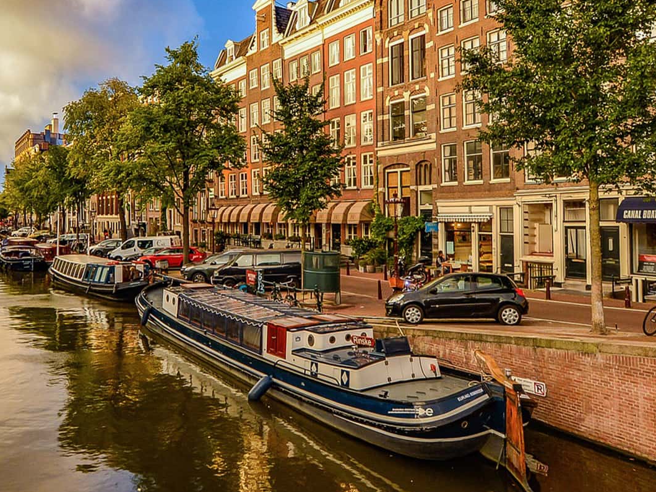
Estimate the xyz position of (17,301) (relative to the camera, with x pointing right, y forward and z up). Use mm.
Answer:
(-19230, 34271, -3436)

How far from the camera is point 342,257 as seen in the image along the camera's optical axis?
42.7 m

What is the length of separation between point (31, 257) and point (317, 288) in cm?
3769

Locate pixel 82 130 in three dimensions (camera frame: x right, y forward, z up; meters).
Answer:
(-23.83, 54.26, 11.20)

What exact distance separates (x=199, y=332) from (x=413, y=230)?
18737mm

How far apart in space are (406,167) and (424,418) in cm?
2854

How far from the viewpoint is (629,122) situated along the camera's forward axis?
802 inches

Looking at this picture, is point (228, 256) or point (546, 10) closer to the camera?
point (546, 10)

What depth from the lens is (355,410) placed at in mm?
13885

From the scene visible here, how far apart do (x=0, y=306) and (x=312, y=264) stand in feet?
65.4

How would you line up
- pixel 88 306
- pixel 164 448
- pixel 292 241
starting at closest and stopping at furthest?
pixel 164 448
pixel 88 306
pixel 292 241

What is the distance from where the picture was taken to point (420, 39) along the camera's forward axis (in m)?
38.4

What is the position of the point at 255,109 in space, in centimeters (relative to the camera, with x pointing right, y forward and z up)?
(-715, 5636, 1320)

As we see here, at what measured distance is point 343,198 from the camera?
1781 inches

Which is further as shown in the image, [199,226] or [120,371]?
[199,226]

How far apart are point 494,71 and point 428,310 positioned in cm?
759

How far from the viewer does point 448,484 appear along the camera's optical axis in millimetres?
12573

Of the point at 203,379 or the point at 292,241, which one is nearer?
the point at 203,379

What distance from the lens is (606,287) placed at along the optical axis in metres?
27.6

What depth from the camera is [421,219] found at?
36863mm

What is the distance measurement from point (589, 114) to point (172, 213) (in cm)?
6059

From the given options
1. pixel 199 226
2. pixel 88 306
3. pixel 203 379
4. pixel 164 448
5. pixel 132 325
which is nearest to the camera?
pixel 164 448

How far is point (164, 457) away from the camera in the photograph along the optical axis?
42.9 ft
